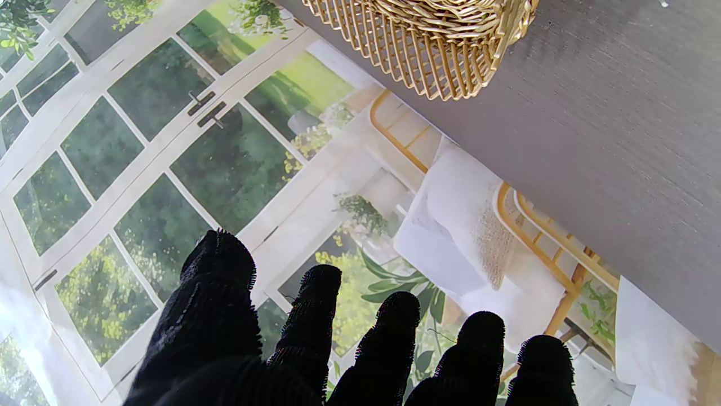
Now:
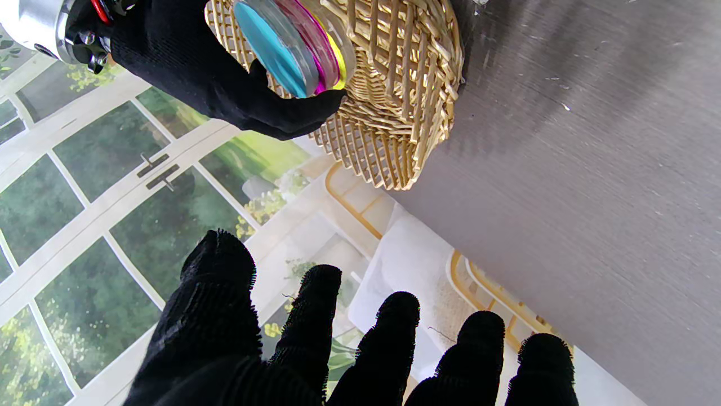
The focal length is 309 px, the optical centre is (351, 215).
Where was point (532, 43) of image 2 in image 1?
out of view
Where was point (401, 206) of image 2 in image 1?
[448, 137]
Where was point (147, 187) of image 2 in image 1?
[199, 125]
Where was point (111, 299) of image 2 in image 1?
[179, 228]
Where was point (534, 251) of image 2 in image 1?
[595, 175]
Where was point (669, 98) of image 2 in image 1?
out of view
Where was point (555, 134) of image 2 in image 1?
[645, 37]
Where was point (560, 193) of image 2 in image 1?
[637, 106]
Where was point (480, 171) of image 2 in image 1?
[546, 90]
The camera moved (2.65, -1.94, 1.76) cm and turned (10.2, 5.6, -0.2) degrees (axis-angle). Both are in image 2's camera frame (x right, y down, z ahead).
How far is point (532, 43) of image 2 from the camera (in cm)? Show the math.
Same point in image 1: out of view, so can't triangulate
Depth ≈ 16.2 cm
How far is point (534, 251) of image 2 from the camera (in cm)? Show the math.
Same point in image 1: (595, 175)
Lens distortion: small
With the camera's turn undone = (595, 175) rotated by (-10.2, -5.6, 0.2) degrees = (548, 232)
Shift in y = 232 - 251 = -19 px
Pixels from centre = 232 - 215 = 17 px
Depth = (focal length · move down - pixels from centre · move ahead) / shift = (309 · (-1.94) - 17 · 1.76) / (-19) = (-599.46 - 29.92) / (-19) = -629.38 / (-19) = 33.1 cm
